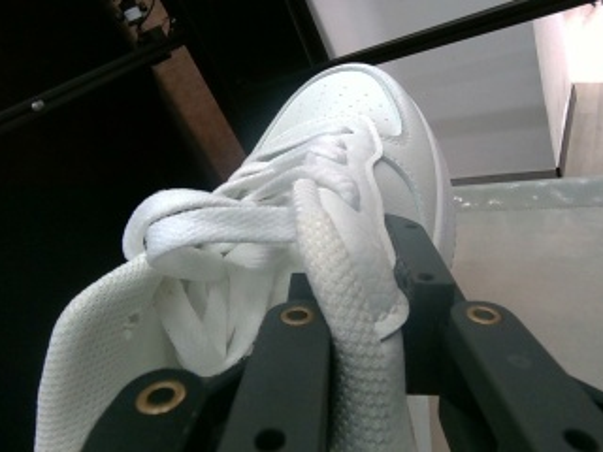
> Give me the range from the camera to the point at (x=98, y=176). Answer in millimeters. Number only.
1189
> Give me the direct distance from the point at (x=545, y=38) to the point at (x=483, y=134). Answer in millimeters. Number only.
385
> Find which of the point at (x=49, y=204) and the point at (x=483, y=134) lies farther from the camera.
point at (x=483, y=134)
> What depth does the camera see the point at (x=260, y=104) at? Answer in millimeters. Number only.
1327
> Between the point at (x=260, y=104) and the point at (x=98, y=176), what's the distance? Answer in millimeters. Number only.
523
> The point at (x=545, y=38) closer than the point at (x=76, y=70)? (yes/no)
no
> how far away is the point at (x=130, y=27) from the camera in this shot
Answer in millimeters. Number only.
1190
